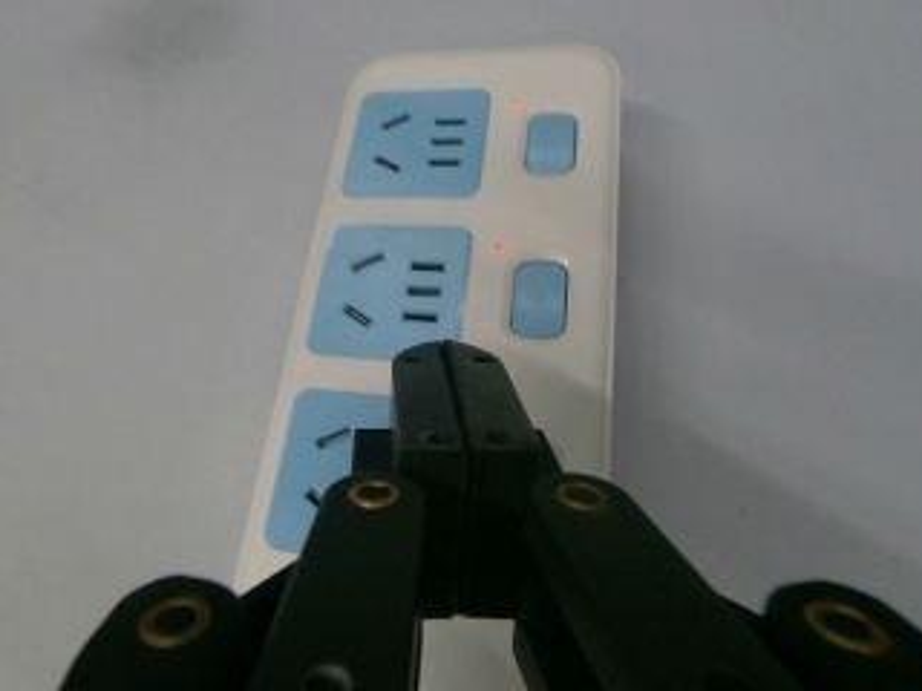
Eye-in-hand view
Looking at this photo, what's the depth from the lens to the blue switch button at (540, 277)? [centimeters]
13.5 cm
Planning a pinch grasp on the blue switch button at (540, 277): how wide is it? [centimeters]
1.1 cm
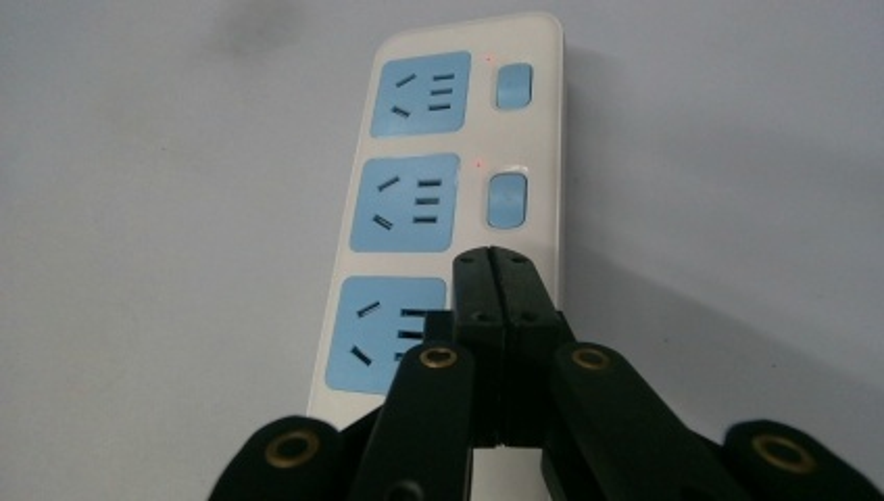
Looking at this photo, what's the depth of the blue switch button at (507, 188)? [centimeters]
13.7 cm
